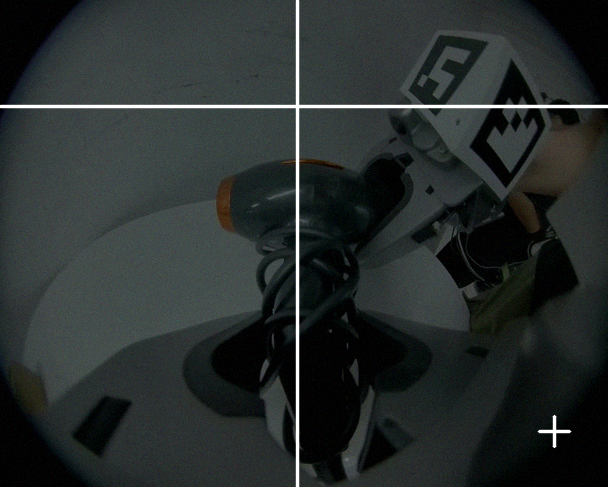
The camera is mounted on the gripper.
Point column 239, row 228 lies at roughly 109 millimeters from the camera.
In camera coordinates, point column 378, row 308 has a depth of 148 millimeters.
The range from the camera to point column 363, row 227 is 108 millimeters.
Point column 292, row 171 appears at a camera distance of 94 millimeters.
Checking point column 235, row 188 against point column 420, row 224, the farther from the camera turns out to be point column 235, row 188.
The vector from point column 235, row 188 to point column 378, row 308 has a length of 187 millimeters.
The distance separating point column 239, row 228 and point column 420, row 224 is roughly 132 millimeters.
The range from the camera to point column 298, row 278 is 101 millimeters.
